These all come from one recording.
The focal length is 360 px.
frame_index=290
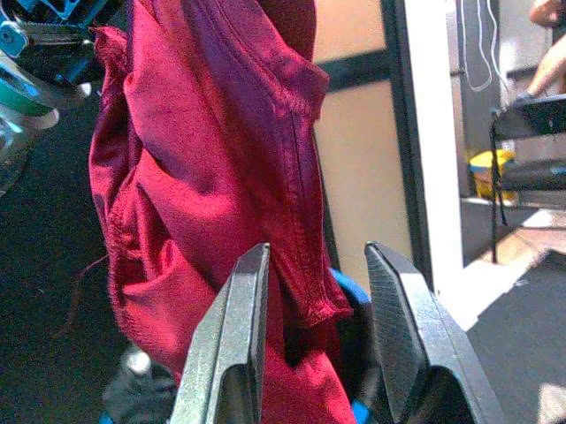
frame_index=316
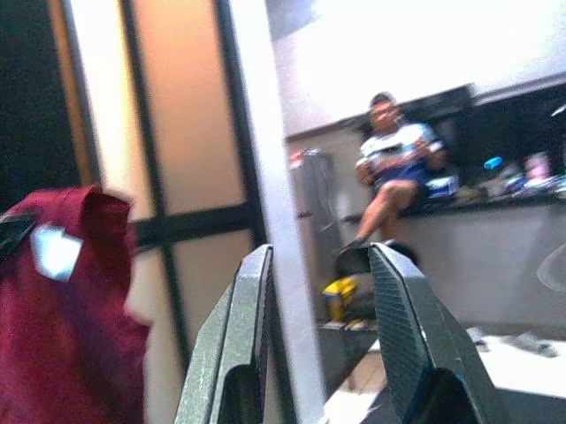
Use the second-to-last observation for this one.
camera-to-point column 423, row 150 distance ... 43.7 inches
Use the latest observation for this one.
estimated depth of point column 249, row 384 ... 2.7 inches
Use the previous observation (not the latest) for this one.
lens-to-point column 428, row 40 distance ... 43.0 inches
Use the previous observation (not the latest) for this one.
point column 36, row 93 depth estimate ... 9.6 inches
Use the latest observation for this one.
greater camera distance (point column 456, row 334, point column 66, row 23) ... Point column 66, row 23
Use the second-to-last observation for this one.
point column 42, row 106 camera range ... 10.5 inches
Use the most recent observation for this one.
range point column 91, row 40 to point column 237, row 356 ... 43.6 inches
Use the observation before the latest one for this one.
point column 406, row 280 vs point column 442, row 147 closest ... Point column 406, row 280
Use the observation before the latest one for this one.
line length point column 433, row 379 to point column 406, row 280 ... 0.9 inches
